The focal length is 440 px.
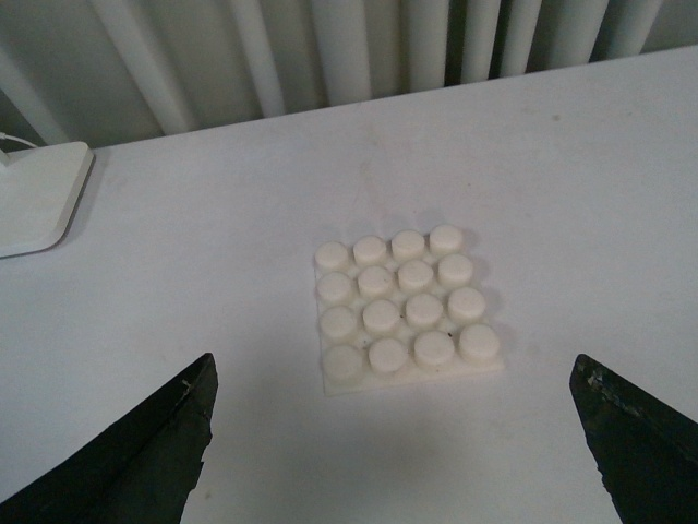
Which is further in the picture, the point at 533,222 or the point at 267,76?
the point at 267,76

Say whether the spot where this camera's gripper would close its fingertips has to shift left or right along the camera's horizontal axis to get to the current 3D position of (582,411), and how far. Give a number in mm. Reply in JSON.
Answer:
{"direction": "right", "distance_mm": 44}

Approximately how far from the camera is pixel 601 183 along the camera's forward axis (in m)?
0.38

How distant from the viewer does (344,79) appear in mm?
518

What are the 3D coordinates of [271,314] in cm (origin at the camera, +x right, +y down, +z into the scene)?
(-6.0, 3.6, 33.4)

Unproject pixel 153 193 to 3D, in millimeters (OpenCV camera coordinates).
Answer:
(-198, -74, 436)

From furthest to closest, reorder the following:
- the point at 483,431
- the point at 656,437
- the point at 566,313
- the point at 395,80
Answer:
the point at 395,80 > the point at 566,313 > the point at 483,431 > the point at 656,437

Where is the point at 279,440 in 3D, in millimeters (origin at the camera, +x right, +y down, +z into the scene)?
(-44, 110, 275)

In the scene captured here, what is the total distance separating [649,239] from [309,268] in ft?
0.89

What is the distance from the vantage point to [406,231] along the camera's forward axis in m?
0.37

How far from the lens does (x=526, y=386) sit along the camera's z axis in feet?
0.92

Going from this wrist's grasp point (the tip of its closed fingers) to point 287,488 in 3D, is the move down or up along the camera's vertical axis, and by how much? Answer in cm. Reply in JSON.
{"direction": "down", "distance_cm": 10.9}

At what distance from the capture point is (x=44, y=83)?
0.51 metres

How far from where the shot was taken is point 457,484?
249 millimetres

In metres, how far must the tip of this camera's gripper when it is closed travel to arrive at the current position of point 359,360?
0.21

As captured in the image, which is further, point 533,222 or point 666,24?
point 666,24

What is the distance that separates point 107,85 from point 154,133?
0.08 metres

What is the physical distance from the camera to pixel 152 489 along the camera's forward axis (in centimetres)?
7.3

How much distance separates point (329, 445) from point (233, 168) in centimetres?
29.7

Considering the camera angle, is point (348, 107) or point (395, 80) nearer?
point (348, 107)

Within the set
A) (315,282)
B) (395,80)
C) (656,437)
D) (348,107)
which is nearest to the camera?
(656,437)

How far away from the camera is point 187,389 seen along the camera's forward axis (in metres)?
0.08

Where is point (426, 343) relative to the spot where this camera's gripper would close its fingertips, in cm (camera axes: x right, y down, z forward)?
(4.6, 3.0, 20.3)

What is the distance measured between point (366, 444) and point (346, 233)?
0.18m

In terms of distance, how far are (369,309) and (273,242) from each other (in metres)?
0.11

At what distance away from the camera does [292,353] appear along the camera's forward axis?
31.1 cm

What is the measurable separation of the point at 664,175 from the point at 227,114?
0.50m
